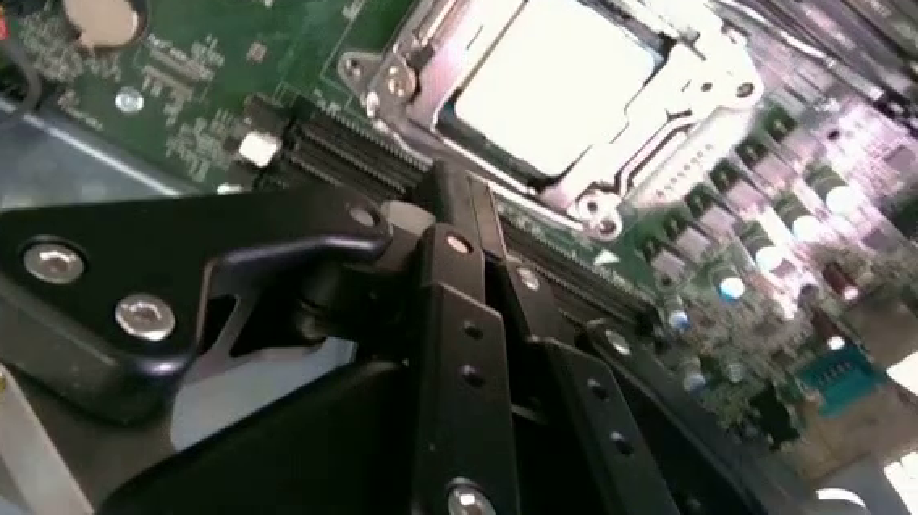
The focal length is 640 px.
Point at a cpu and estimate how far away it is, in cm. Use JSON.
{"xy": [555, 79], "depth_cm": 17.2}
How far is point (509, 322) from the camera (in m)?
0.110
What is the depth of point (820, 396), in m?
0.234
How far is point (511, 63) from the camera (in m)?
0.170
